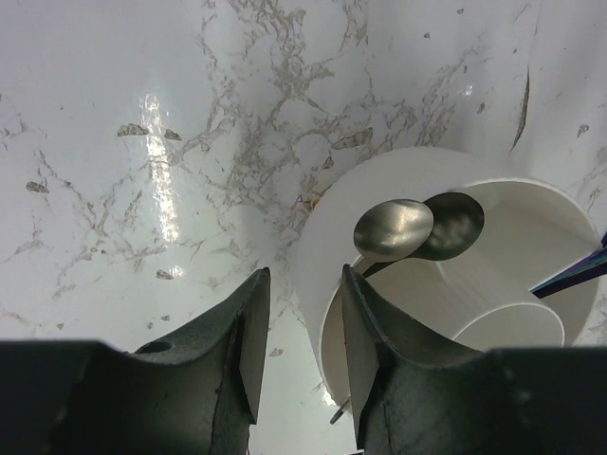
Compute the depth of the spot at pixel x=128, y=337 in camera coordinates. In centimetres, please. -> 25.3 centimetres
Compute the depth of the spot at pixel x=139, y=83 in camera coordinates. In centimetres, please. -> 19.3 centimetres
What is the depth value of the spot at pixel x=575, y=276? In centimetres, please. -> 17.7 centimetres
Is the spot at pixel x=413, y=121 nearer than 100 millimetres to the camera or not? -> no
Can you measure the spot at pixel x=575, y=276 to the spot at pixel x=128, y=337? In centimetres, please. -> 26.8 centimetres
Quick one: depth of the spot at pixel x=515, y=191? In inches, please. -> 7.3 inches
